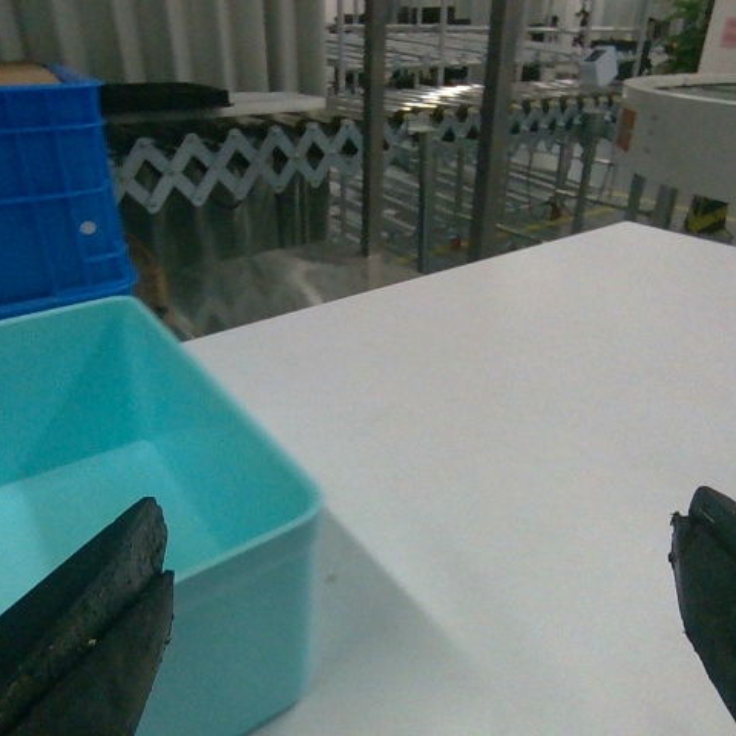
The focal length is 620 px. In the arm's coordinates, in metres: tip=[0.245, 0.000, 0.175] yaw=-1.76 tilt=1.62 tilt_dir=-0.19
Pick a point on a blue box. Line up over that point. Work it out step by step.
Blue box: pixel (51, 462)
Spot straight below the gripper: below the image
Offset right in the image ≈ -0.217 m
Offset up in the image ≈ 0.255 m
Image right, in the arm's axes = (cos(yaw), sin(yaw)) = (cos(-1.76), sin(-1.76)) = (-0.188, -0.982)
Image up, in the arm's axes = (-sin(yaw), cos(yaw)) = (0.982, -0.188)
Move = offset right × image right + offset up × image up = -0.217 × (-0.188, -0.982) + 0.255 × (0.982, -0.188) = (0.291, 0.165) m
Target = tip + move = (0.245, 0.000) + (0.291, 0.165) = (0.536, 0.165) m
Distance to move = √(0.291² + 0.165²) = 0.335 m
Lined up before moving (within 0.02 m)? 0.335 ≥ 0.02, so no
